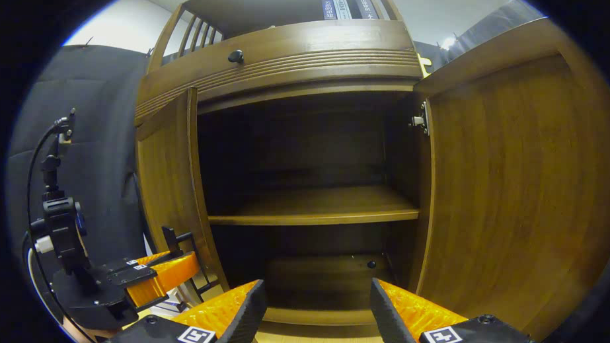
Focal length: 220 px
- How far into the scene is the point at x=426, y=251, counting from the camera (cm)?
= 25.7
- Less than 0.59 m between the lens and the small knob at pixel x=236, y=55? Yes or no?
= yes
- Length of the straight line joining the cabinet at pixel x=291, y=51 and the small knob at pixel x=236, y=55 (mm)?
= 89
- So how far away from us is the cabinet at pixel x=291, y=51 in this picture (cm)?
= 28.4
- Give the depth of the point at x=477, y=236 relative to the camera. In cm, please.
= 14.5
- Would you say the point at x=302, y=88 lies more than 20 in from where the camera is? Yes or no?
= no
